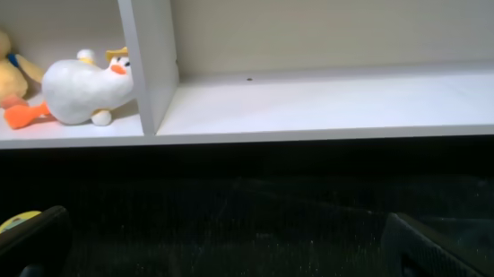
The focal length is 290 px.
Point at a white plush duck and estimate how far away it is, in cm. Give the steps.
Position in the image: (88, 90)
Edges: (66, 60), (69, 123)
Size in pixels = √((69 - 66)² + (123 - 60)²) = 63 px
Physical size ≈ 7.5 cm
Depth = focal length · physical size / size in pixels = 290 · 7.5 / 63 = 34.5 cm
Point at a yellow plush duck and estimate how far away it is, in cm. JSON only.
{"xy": [0, 82], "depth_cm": 40.8}
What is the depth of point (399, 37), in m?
0.458
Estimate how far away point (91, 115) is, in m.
0.346
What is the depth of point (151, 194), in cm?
36.5
